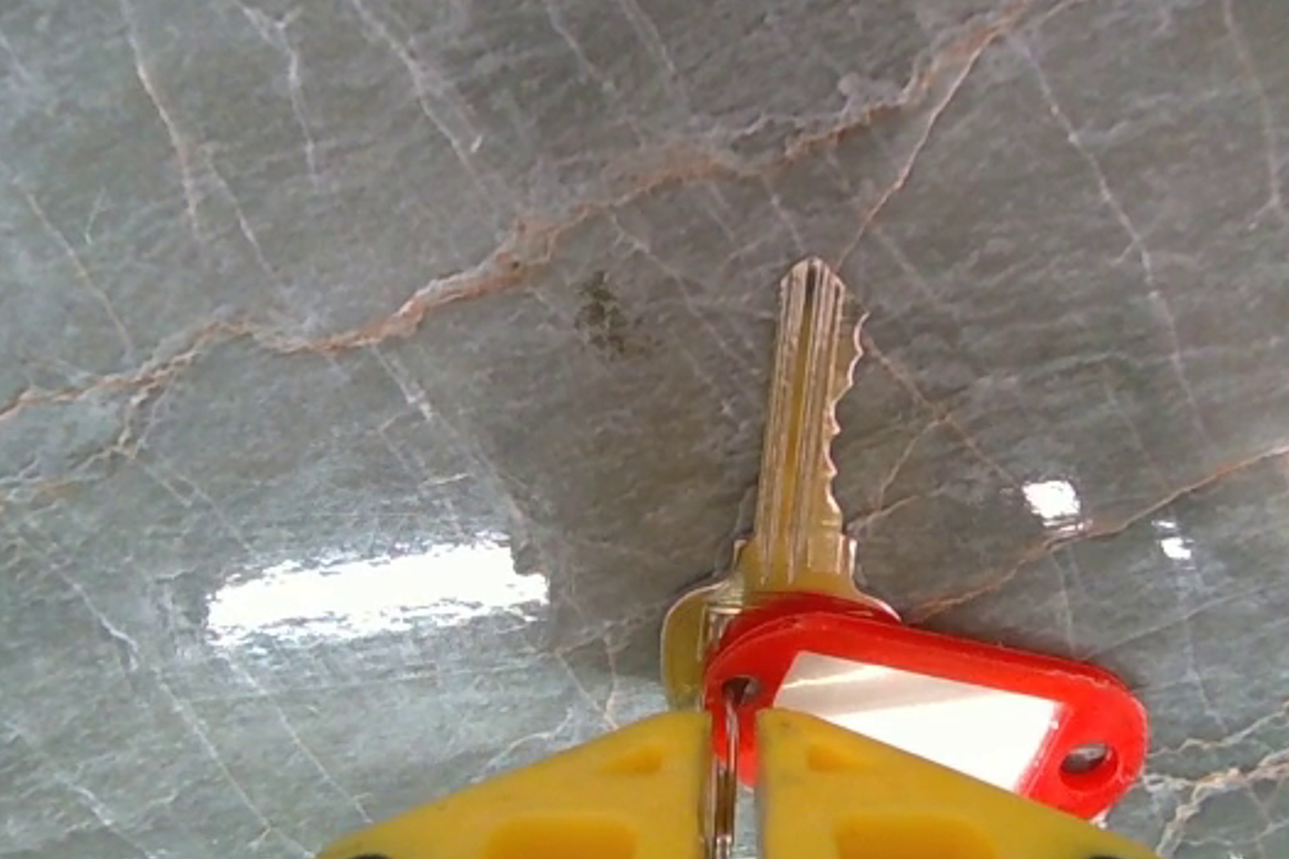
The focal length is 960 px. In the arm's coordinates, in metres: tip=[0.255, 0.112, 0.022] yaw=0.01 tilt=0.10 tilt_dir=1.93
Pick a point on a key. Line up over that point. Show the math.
Key: at (799, 548)
Spot straight below the gripper: (739, 709)
Offset right in the picture ≈ 0.005 m
Offset up in the picture ≈ 0.018 m
Picture right, in the arm's axes = (cos(yaw), sin(yaw)) = (cos(0.01), sin(0.01)) = (1.000, 0.010)
Picture up, in the arm's axes = (-sin(yaw), cos(yaw)) = (-0.010, 1.000)
Move = offset right × picture right + offset up × picture up = 0.005 × (1.000, 0.010) + 0.018 × (-0.010, 1.000) = (0.005, 0.018) m
Goal = tip + move = (0.255, 0.112) + (0.005, 0.018) = (0.260, 0.130) m
Distance to move = √(0.005² + 0.018²) = 0.019 m
Lined up already (within 0.02 m)? 0.019 < 0.02, so yes
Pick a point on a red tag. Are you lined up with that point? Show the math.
Red tag: at (1037, 725)
Spot straight below the gripper: (739, 709)
Offset right in the picture ≈ 0.031 m
Offset up in the picture ≈ -0.003 m
Picture right, in the arm's axes = (cos(yaw), sin(yaw)) = (cos(0.01), sin(0.01)) = (1.000, 0.010)
Picture up, in the arm's axes = (-sin(yaw), cos(yaw)) = (-0.010, 1.000)
Move = offset right × picture right + offset up × picture up = 0.031 × (1.000, 0.010) + (-0.003) × (-0.010, 1.000) = (0.031, -0.003) m
Goal = tip + move = (0.255, 0.112) + (0.031, -0.003) = (0.286, 0.109) m
Distance to move = √(0.031² + (-0.003)²) = 0.031 m
Lined up (within 0.02 m)? 0.031 ≥ 0.02, so no
